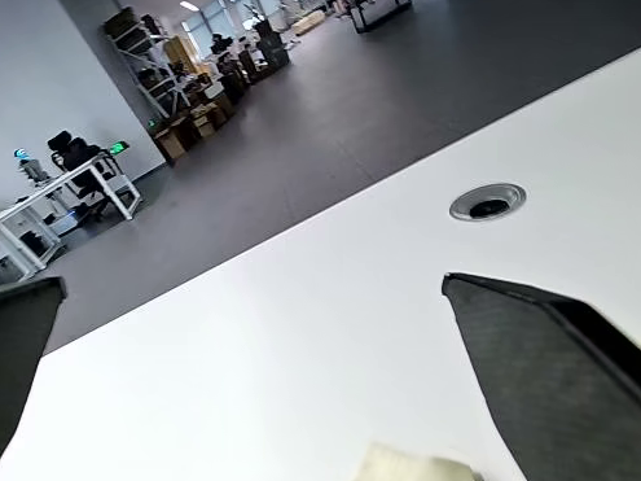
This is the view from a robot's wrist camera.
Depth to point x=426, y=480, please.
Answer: 0.212 meters
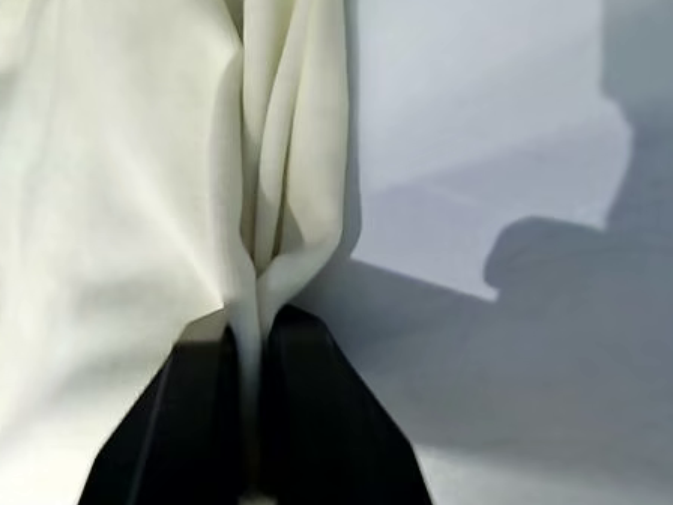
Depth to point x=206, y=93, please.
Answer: 0.101 meters
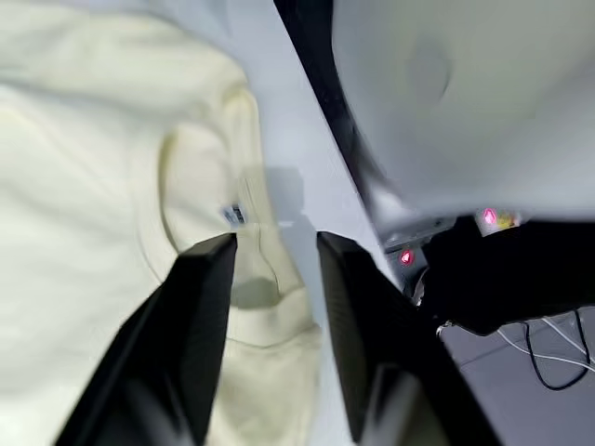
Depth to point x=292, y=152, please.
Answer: 0.203 meters
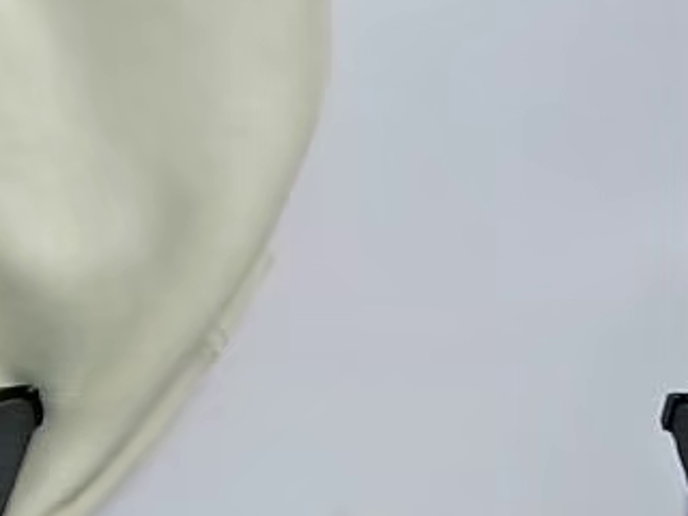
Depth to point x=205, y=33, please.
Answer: 0.118 meters
